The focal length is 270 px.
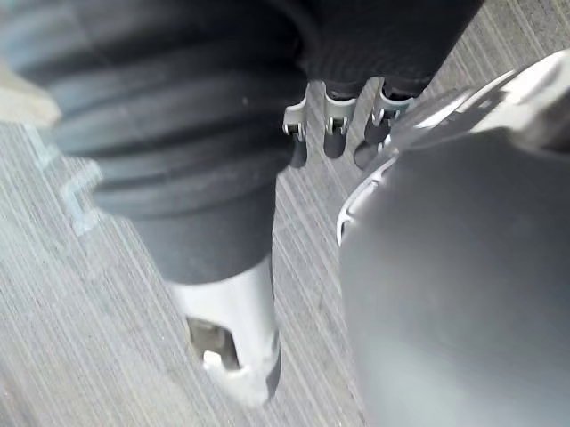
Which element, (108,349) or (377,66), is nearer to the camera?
(377,66)

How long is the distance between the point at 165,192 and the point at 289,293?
0.563m

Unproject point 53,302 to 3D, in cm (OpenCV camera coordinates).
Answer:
(-68.3, 23.9, 83.0)

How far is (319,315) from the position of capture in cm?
57.4

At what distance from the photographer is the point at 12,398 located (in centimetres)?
97.5

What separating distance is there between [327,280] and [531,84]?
50.9cm

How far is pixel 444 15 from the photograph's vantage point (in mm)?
69

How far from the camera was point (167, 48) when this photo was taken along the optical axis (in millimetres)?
41

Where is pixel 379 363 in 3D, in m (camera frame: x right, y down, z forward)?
(0.024, 0.033, 0.064)

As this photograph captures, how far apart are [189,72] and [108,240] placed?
2.690 ft

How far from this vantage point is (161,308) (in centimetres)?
70.4

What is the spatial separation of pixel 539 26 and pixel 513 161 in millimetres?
585

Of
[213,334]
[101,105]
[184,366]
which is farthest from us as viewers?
[184,366]

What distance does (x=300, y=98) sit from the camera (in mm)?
61

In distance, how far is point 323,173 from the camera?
1.762 ft

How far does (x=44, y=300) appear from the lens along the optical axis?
2.766 ft

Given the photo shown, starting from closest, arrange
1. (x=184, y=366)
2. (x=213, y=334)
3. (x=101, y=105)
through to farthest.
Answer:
(x=101, y=105) → (x=213, y=334) → (x=184, y=366)

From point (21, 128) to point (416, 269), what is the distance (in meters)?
1.109

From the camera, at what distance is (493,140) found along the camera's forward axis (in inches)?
2.62

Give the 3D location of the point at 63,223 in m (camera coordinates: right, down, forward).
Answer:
(-0.610, -0.003, 0.778)

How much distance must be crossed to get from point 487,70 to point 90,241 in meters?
0.964

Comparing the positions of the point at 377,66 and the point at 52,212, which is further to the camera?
the point at 52,212

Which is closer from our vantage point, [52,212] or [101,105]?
[101,105]
